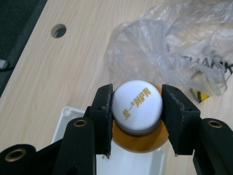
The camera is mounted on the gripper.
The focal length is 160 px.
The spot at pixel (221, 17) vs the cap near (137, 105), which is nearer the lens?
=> cap near (137, 105)
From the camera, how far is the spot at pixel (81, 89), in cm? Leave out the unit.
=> 41
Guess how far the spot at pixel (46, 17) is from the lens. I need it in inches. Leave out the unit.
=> 20
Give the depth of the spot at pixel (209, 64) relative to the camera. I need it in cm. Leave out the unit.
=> 34
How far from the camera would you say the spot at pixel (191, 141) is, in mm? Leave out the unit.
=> 73
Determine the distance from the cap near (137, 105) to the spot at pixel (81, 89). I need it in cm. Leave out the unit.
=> 33
